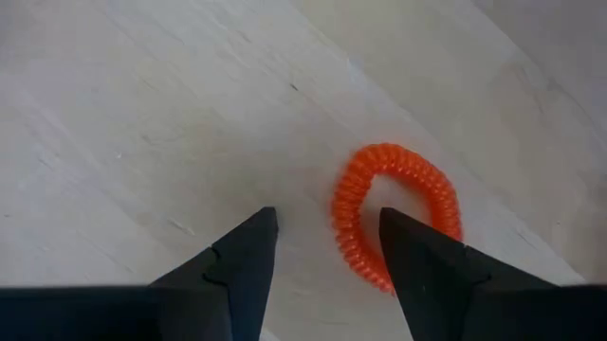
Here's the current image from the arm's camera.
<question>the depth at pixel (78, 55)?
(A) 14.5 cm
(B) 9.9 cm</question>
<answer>(B) 9.9 cm</answer>
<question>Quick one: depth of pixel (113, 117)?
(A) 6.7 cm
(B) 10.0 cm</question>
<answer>(B) 10.0 cm</answer>
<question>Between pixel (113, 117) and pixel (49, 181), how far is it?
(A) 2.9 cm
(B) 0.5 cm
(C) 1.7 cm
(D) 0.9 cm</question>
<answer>(A) 2.9 cm</answer>
